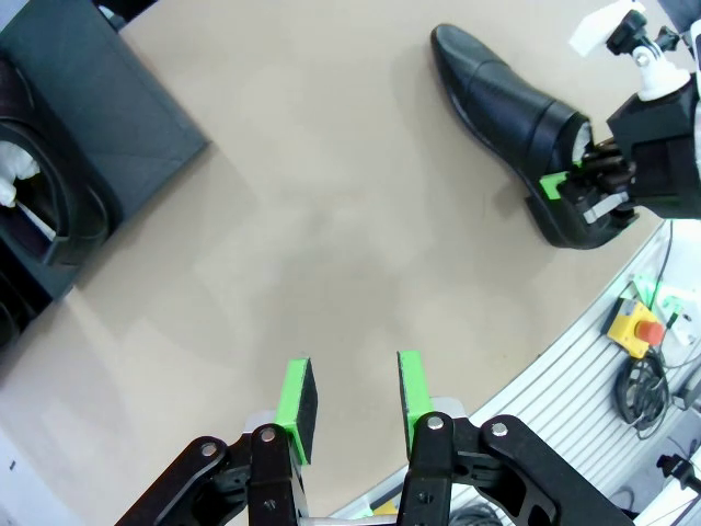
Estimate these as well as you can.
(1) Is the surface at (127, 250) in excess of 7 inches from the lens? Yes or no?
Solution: yes
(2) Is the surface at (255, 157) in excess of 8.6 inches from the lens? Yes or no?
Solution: yes
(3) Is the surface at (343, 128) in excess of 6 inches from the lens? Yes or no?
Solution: yes
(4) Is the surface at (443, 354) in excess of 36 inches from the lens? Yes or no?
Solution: no
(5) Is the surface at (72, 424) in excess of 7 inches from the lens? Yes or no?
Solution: yes
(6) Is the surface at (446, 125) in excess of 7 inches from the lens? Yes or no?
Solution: yes
